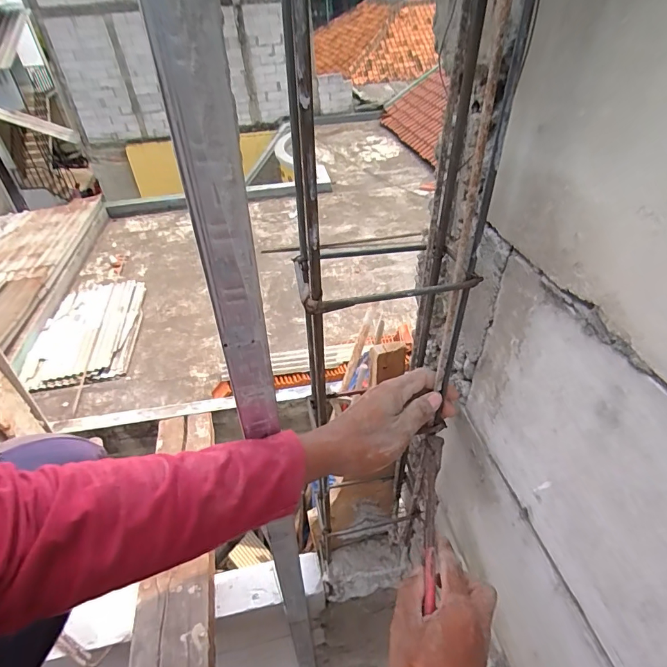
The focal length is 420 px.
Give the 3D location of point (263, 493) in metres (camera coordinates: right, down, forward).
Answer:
(-0.058, 0.133, 0.348)

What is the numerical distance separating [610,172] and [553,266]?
0.07m

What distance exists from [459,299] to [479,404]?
4.84 inches

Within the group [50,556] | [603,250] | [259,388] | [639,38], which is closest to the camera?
[639,38]

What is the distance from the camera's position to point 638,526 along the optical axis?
248 mm

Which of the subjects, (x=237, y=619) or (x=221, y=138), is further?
(x=237, y=619)

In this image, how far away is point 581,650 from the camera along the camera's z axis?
32.3 cm

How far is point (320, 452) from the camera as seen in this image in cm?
38.6

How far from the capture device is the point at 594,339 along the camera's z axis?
0.846 ft

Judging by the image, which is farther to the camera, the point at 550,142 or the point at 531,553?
the point at 531,553

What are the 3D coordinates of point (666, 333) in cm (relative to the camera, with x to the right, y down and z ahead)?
(16.4, 0.0, 20.8)

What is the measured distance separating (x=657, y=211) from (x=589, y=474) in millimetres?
172

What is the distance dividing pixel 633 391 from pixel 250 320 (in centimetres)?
24.2

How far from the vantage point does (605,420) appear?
25.9 centimetres

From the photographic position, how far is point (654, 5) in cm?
18.9

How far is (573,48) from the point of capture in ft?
0.77

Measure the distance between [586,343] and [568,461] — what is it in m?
0.09

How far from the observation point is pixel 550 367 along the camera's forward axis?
0.30 meters

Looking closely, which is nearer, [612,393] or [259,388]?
[612,393]

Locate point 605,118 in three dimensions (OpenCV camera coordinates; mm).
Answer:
(145, -115, 222)

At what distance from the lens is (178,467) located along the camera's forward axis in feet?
1.10

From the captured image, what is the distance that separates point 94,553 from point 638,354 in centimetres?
35.7

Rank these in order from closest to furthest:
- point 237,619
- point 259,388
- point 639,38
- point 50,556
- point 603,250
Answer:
point 639,38
point 603,250
point 50,556
point 259,388
point 237,619
